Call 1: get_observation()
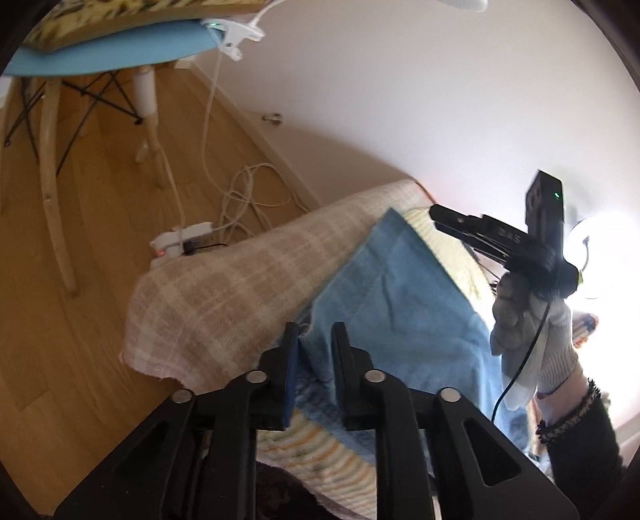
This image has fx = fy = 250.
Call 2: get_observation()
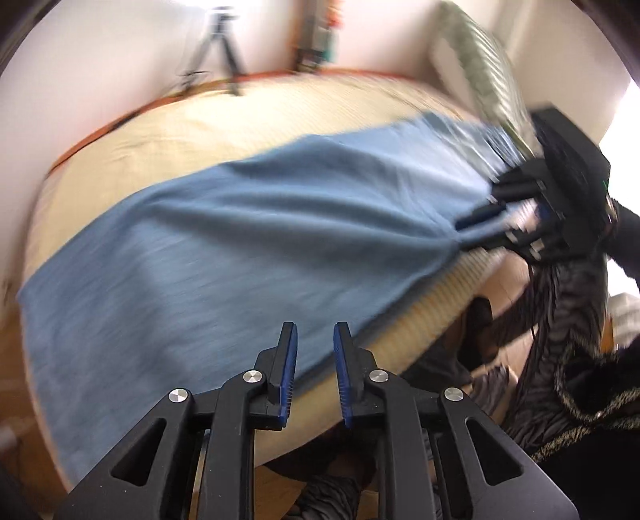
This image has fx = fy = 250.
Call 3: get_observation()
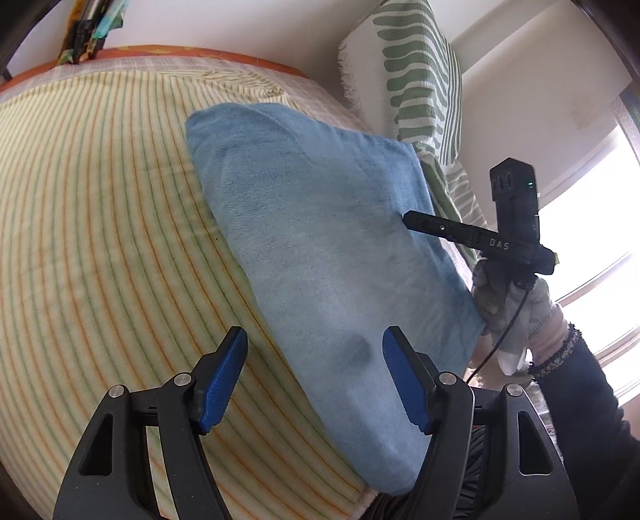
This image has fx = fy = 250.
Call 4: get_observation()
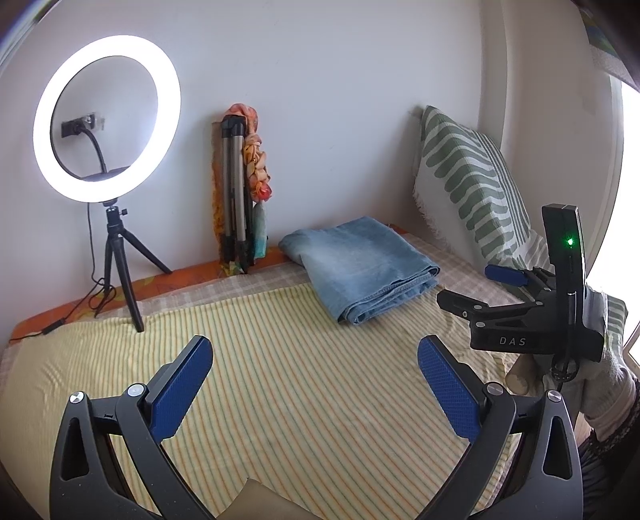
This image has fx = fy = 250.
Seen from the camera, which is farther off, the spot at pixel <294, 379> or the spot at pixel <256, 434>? spot at pixel <294, 379>
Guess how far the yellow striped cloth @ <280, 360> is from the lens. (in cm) 31.0
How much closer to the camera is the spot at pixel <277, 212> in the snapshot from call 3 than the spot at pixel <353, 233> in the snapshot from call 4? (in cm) 43.6
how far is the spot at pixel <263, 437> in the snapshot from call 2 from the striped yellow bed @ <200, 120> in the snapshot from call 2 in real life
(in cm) 40.5
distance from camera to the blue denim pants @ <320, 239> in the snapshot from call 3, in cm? 13.8
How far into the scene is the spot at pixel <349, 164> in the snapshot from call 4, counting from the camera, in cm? 58.9
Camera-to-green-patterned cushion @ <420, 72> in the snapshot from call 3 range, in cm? 37.7
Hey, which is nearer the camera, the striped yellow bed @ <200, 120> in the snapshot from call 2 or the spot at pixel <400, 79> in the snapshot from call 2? striped yellow bed @ <200, 120> in the snapshot from call 2
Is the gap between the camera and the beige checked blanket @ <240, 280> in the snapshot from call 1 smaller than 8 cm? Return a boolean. False
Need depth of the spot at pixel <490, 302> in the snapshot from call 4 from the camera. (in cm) 44.9
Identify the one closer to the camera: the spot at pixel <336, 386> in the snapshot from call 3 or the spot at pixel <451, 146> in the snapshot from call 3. spot at pixel <336, 386> in the snapshot from call 3
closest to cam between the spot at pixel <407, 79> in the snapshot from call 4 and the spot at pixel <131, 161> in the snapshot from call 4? spot at pixel <131, 161> in the snapshot from call 4
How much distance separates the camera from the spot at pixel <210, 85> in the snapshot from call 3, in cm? 22.2
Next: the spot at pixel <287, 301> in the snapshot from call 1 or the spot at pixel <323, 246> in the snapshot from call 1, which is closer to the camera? spot at pixel <287, 301> in the snapshot from call 1
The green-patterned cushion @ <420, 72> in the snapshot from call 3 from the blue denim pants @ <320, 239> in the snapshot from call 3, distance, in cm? 52.2
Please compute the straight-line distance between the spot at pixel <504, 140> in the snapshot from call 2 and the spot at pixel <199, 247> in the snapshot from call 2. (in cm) 68.3
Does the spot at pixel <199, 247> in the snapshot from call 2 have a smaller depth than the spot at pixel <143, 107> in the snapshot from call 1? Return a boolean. True
